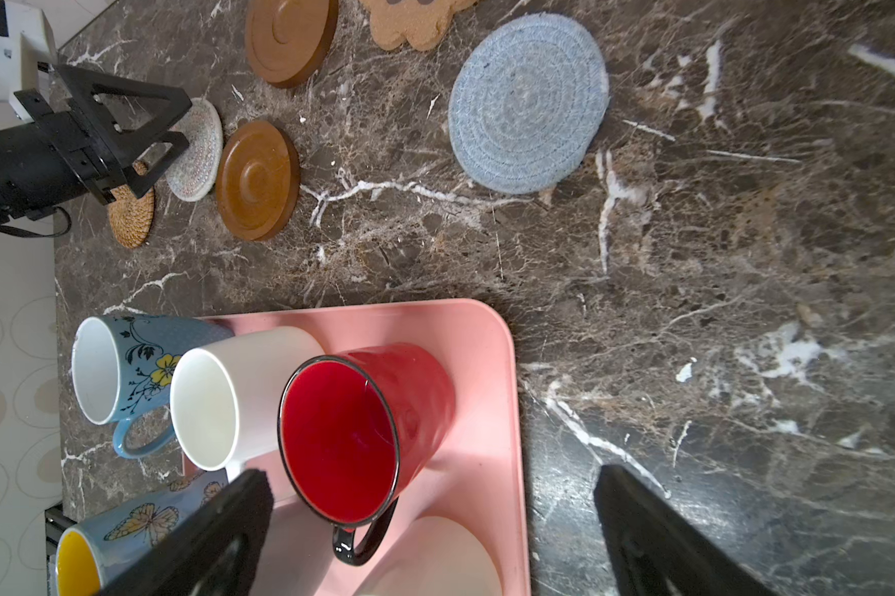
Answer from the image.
- Should the end effector go left or right so it's aligned with the brown disc at (290, 21)? Answer in a sentence.
- Relative to my fingers, the brown disc at (290, 21) is on my left.
- remaining end effector advance to the grey-blue coaster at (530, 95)? Answer in a sentence.
- For the fingertips to be even with the grey-blue coaster, the arm must advance 192 millimeters.
- Gripper frame: the grey-blue coaster's up/down offset from the tool axis? Answer in a sentence.
- Seen from the wrist camera, the grey-blue coaster sits off the gripper axis vertically, at 95 millimeters up.
- left or right of the jaws: the red mug
Answer in a sentence.
- The side of the gripper that the red mug is on is the left.
- From the jaws, how far left or right is the grey-blue coaster? Answer in a sentence.
- Measured sideways from the fingers, the position of the grey-blue coaster is 66 millimeters right.
